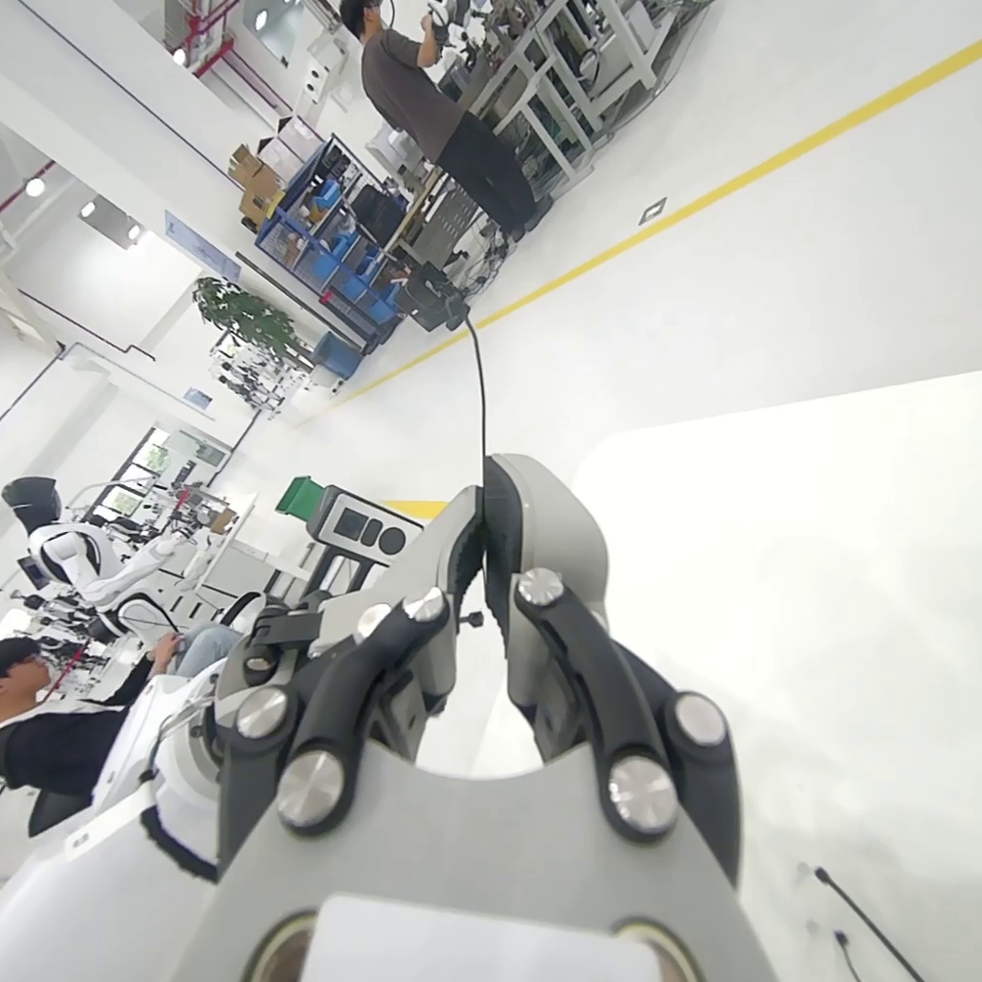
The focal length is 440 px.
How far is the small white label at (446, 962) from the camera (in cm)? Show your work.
True size ≈ 3.5 cm
Edge pixels: (306, 962), (657, 962)
Size in the image = 657 - 306 = 351 px
Depth = focal length · true size / size in the image = 440 · 3.5 / 351 = 4.4 cm
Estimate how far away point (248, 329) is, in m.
5.214
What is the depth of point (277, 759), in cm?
6.5
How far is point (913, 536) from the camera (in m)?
0.252
